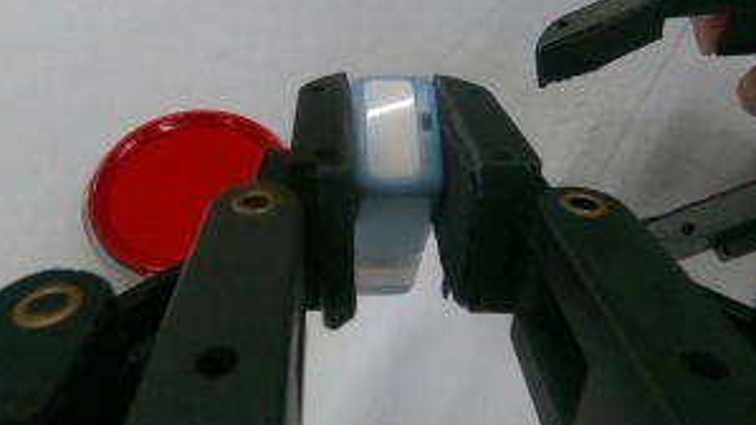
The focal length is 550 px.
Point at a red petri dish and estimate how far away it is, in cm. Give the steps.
Location: (188, 155)
Opposite edges: (104, 254), (225, 114)
Size in pixels = sqrt((225 - 104)^2 + (254 - 114)^2) = 185 px
Real size ≈ 7.2 cm
Distance from the camera = focal length * real size / size in pixels = 550 * 7.2 / 185 = 21.4 cm
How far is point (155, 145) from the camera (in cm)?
21.7
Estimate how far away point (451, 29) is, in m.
0.292
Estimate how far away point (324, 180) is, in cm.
8.3
